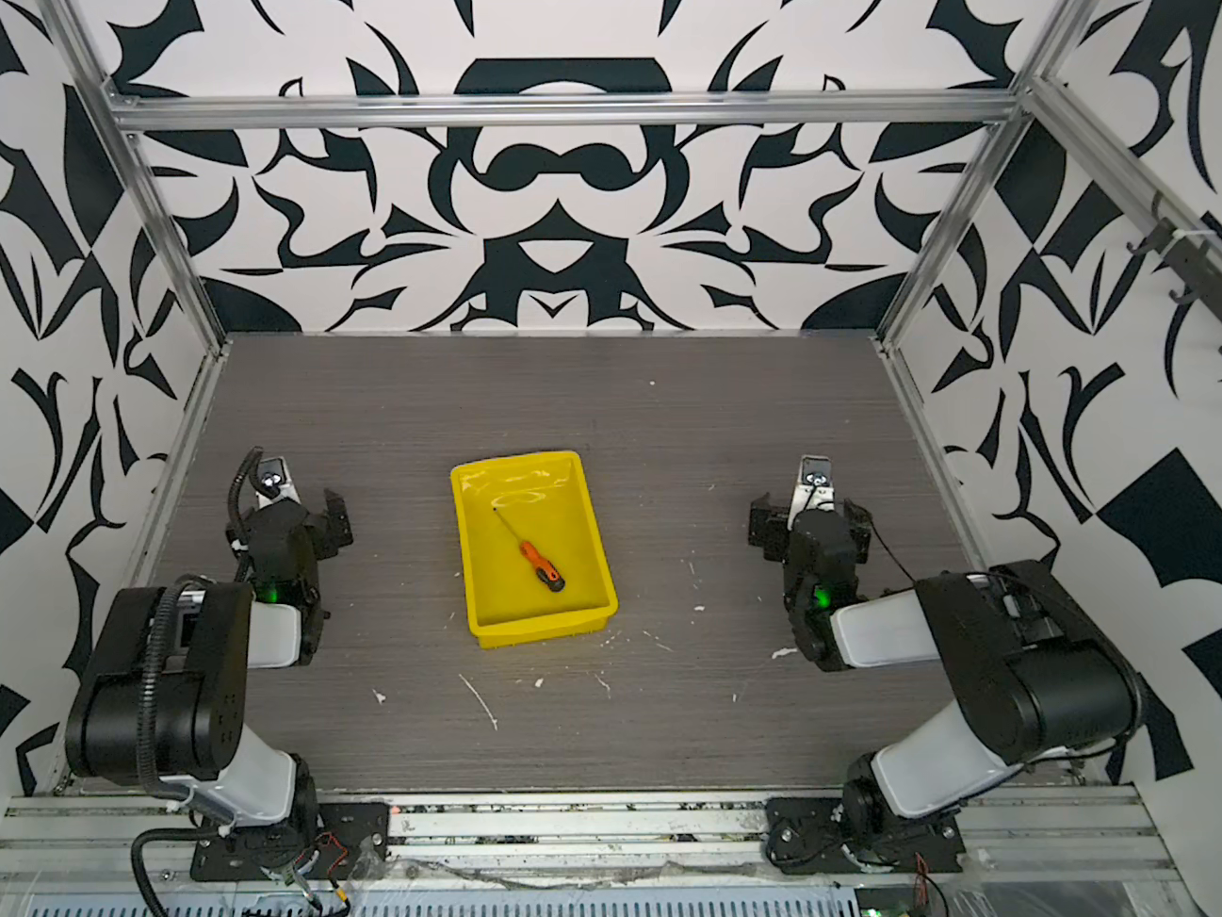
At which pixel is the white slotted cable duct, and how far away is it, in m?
(767, 913), 0.716 m
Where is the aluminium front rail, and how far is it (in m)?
(1101, 838), 0.765 m
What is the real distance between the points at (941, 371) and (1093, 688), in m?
0.778
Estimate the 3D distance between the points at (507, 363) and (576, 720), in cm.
61.8
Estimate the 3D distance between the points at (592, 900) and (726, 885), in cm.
13.9
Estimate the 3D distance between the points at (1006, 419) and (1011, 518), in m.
0.136
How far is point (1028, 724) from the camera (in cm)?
45.5
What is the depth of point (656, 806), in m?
0.783
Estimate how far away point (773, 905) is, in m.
0.720
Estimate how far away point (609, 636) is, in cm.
89.9
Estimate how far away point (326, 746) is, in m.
0.830
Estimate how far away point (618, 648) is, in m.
0.893
